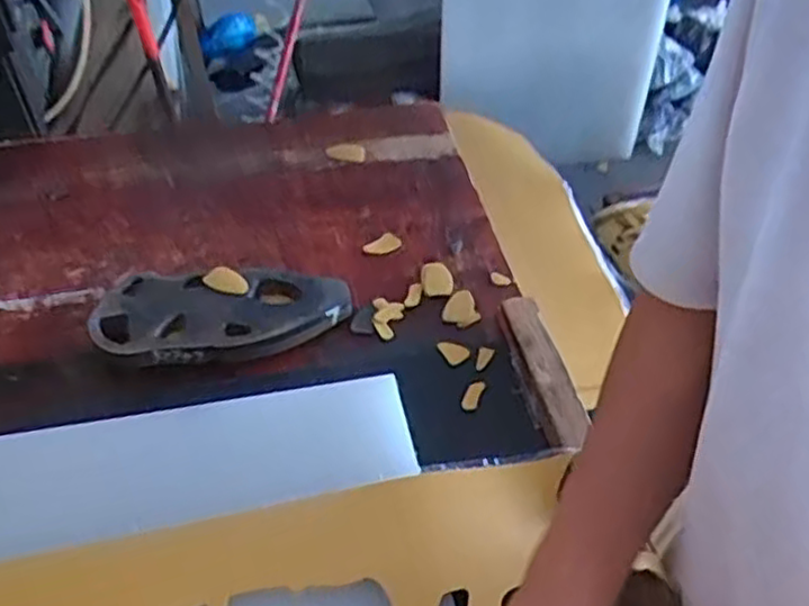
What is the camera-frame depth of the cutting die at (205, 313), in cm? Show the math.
Edge pixels: (87, 321), (353, 311)
Physical size across the line of sight ~ 23.0 cm
Size in pixels = sqrt((353 - 87)**2 + (321 - 311)**2) = 266 px
Focal length ~ 780 px
Distance from the camera = focal length * physical size / size in pixels = 780 * 23.0 / 266 = 67.4 cm
